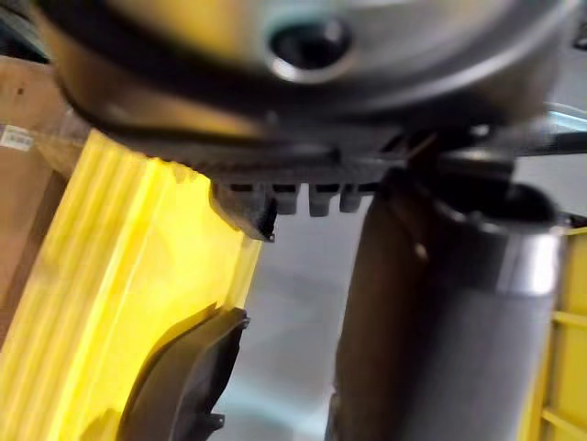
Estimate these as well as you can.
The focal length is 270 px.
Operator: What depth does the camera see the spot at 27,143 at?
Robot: 34.5 cm
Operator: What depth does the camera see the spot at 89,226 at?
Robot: 15.8 cm
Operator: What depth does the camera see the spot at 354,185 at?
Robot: 9.2 cm
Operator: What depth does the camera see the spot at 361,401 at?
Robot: 6.7 cm
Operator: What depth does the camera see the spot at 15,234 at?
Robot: 32.9 cm
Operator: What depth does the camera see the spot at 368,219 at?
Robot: 6.8 cm
